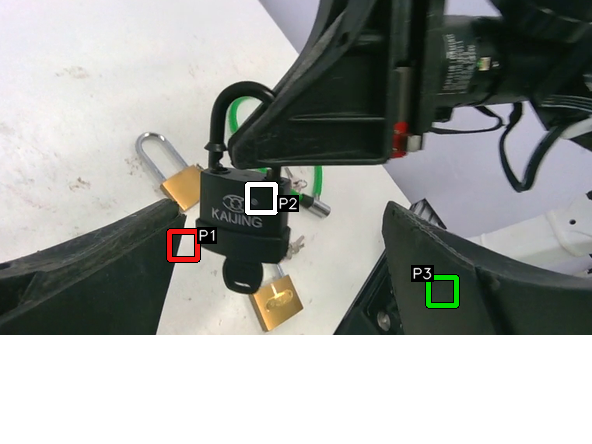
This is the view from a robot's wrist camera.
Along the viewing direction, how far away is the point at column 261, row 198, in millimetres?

About 182 mm from the camera.

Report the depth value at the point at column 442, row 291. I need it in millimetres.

Depth: 87 mm.

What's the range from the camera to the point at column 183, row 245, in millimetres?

It's about 410 mm away.

